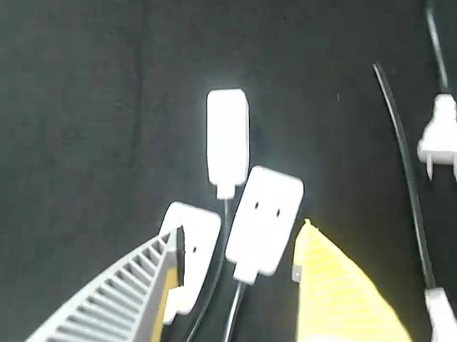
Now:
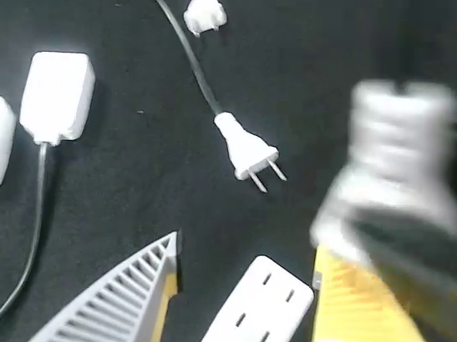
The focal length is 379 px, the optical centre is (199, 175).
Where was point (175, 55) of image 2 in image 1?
[398, 189]
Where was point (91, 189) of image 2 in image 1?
[275, 336]
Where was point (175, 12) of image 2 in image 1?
[411, 127]
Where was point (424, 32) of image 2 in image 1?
out of view
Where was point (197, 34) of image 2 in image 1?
[431, 167]
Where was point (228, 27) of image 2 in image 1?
out of view
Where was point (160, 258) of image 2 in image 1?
on the gripper
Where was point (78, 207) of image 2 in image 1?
out of view
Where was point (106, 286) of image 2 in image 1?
on the gripper
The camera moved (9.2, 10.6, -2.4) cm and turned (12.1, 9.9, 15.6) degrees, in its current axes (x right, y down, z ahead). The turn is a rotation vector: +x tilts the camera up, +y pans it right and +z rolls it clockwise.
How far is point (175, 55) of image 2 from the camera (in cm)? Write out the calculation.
Match in image 1: (398, 189)
Lens distortion: small
With the camera's turn undone = (398, 189) rotated by (-12.1, -9.9, -15.6) degrees = (331, 223)
Parallax in y = 223 - 55 = 168 px
Pixels from centre = 223 - 175 = 48 px
Depth = (focal length × move down - pixels from centre × move ahead) / parallax = (379 × 10.6 - 48 × (-2.4)) / 168 = (4017.4 - (-115.2)) / 168 = 4132.6 / 168 = 24.6 cm
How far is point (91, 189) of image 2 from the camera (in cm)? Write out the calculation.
Match in image 1: (275, 336)
Lens distortion: small
With the camera's turn undone = (275, 336) rotated by (-12.1, -9.9, -15.6) degrees = (269, 412)
Parallax in y = 412 - 189 = 223 px
Pixels from centre = 412 - 175 = 237 px
Depth = (focal length × move down - pixels from centre × move ahead) / parallax = (379 × 10.6 - 237 × (-2.4)) / 223 = (4017.4 - (-568.8)) / 223 = 4586.2 / 223 = 20.6 cm
